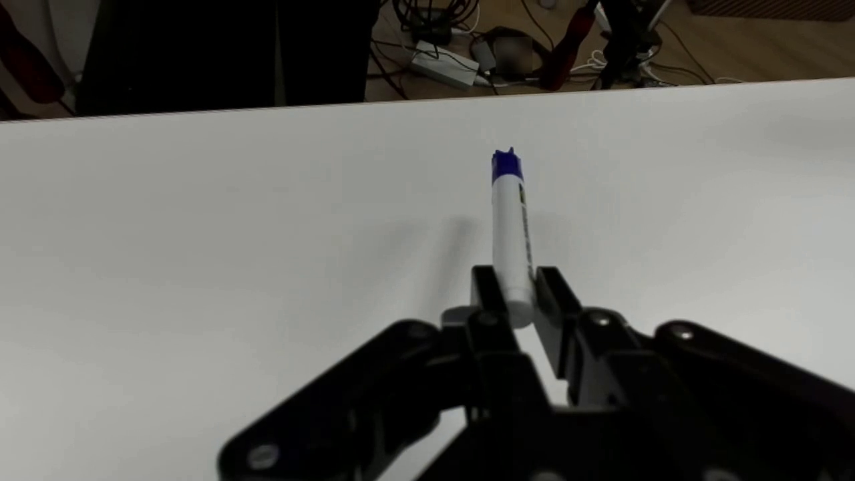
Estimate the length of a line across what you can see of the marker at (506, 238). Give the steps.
Physical size ≈ 1.4 cm
Opposite edges: (493, 240), (528, 236)
Size in the image = √((528 − 493)² + (240 − 236)²) = 35 px
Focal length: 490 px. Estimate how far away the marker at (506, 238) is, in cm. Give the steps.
Distance from the camera = focal length × physical size / size in the image = 490 × 1.4 / 35 = 19.6 cm
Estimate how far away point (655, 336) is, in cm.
12.6
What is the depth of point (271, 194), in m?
0.287
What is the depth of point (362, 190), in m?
0.302
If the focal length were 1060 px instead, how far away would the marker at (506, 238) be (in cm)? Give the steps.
Distance from the camera = focal length × physical size / size in the image = 1060 × 1.4 / 35 = 42.4 cm
